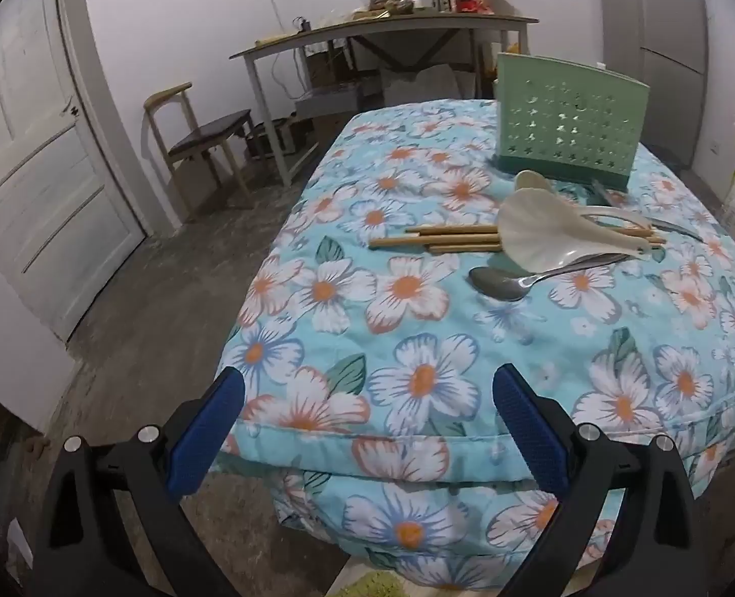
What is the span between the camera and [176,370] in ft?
2.60

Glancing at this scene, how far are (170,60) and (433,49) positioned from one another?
1546 mm

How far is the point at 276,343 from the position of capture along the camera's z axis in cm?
20.4

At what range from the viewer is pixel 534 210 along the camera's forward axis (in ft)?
0.68

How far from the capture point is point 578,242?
207mm

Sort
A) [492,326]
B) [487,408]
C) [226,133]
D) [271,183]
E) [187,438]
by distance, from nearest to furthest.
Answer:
[187,438] → [487,408] → [492,326] → [226,133] → [271,183]

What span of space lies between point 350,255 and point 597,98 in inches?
12.01

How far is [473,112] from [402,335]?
442 millimetres

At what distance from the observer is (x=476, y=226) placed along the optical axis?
23.2 centimetres

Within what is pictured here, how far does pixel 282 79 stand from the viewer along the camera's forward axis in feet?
5.77

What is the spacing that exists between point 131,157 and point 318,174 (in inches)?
53.31

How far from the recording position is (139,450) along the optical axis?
0.06 meters

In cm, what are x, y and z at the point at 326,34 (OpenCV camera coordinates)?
(-15.3, -96.6, 83.2)

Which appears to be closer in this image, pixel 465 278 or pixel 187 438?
pixel 187 438

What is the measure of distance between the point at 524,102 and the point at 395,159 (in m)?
0.16

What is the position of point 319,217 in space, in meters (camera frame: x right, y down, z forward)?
(-0.045, -0.076, 0.285)

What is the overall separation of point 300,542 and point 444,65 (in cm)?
195.4

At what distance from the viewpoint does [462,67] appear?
1.42m

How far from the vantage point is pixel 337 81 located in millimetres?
1581

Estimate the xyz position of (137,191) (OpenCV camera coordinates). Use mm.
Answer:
(-1189, -535, 1210)

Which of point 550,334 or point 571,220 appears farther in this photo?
point 571,220

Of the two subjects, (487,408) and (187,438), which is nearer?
(187,438)

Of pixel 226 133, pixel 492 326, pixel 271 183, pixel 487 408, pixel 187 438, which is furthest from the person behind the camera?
pixel 271 183
